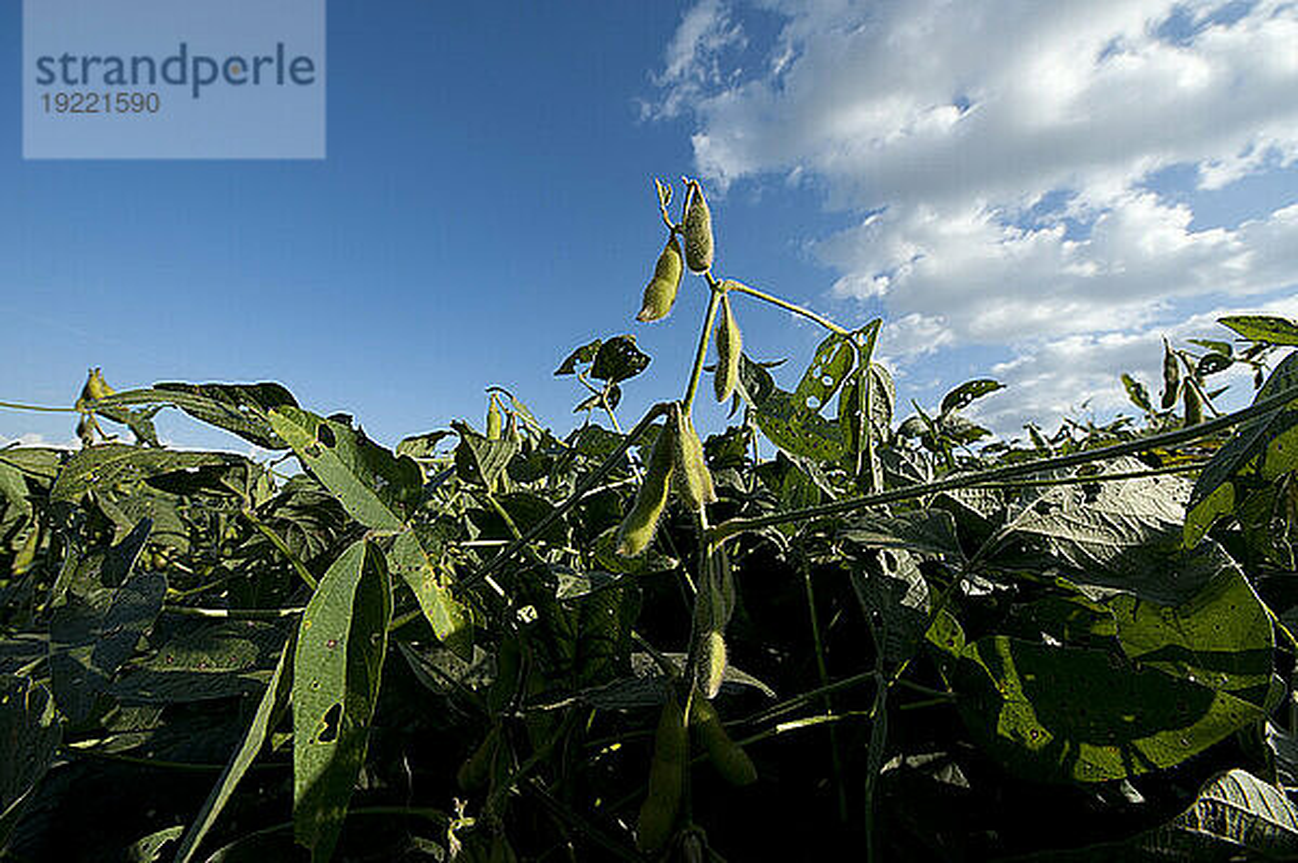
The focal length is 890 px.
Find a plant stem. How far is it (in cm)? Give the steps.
Location: (570, 500)
Opposite edges: (461, 587), (667, 407)
Apparent size = sqrt((667 - 461)^2 + (587 - 407)^2) = 274 px
Real size: about 9.2 cm
Depth = focal length * real size / apparent size = 890 * 9.2 / 274 = 29.9 cm
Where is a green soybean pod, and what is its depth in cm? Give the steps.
Location: (650, 496)
Opposite edges: (628, 556), (671, 422)
Apparent size = sqrt((671 - 628)^2 + (556 - 422)^2) = 141 px
Real size: about 4.6 cm
Depth = focal length * real size / apparent size = 890 * 4.6 / 141 = 29.0 cm
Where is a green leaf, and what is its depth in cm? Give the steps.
Location: (1087, 712)
Opposite edges: (959, 695), (1260, 717)
Apparent size = sqrt((1260 - 959)^2 + (717 - 695)^2) = 302 px
Real size: about 10.1 cm
Depth = focal length * real size / apparent size = 890 * 10.1 / 302 = 29.8 cm
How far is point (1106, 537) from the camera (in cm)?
34.4
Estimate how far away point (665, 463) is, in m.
0.290
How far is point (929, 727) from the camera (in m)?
0.372
